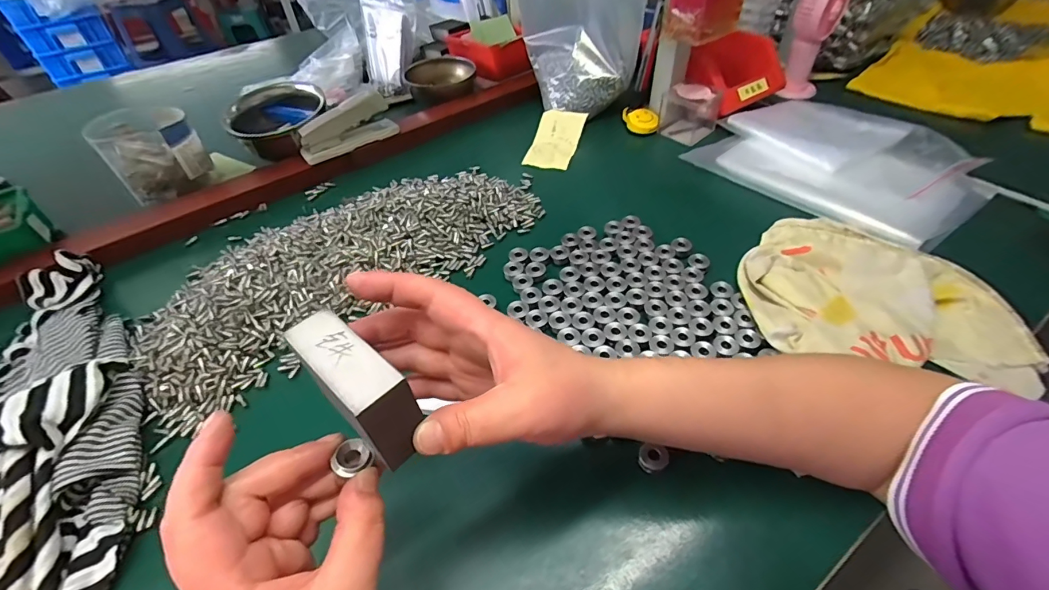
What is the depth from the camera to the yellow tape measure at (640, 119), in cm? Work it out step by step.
Edge pixels: (622, 120), (659, 120)
True size across the view ~ 5.2 cm
Size in the image = 659 - 622 = 37 px
Focal length ~ 460 px
Depth = focal length * true size / size in the image = 460 * 5.2 / 37 = 64.6 cm
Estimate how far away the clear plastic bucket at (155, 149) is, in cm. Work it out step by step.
Edge pixels: (125, 108), (176, 197)
True size across the view ~ 12.5 cm
Size in the image = sqrt((176 - 125)**2 + (197 - 108)**2) = 103 px
Depth = focal length * true size / size in the image = 460 * 12.5 / 103 = 55.8 cm
